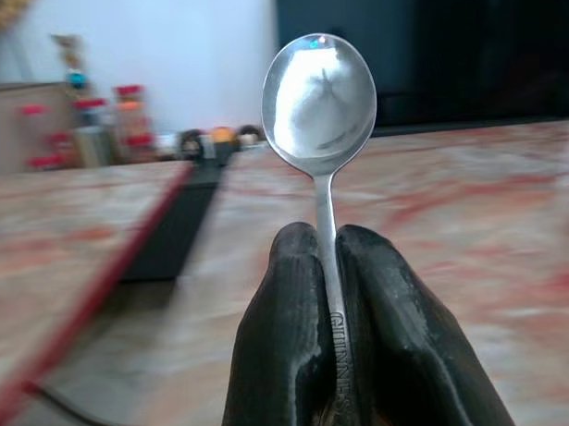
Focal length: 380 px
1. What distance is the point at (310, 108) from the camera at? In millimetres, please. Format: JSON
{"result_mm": 126}
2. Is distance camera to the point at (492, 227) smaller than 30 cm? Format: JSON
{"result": false}
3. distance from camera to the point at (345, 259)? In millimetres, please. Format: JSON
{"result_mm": 80}
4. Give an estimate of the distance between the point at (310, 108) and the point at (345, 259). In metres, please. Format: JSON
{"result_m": 0.065}
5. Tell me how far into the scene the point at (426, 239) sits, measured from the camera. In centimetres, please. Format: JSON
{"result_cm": 40.4}
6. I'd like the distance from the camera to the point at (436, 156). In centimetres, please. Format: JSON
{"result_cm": 77.2}
